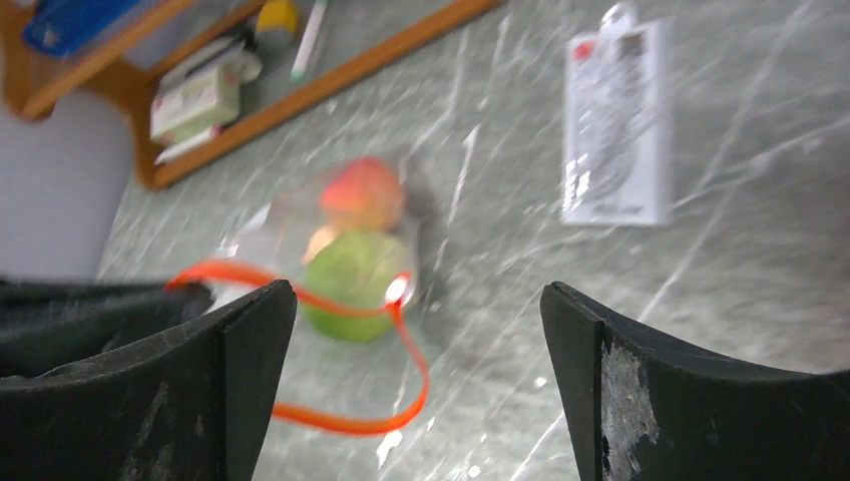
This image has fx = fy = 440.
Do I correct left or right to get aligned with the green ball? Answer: left
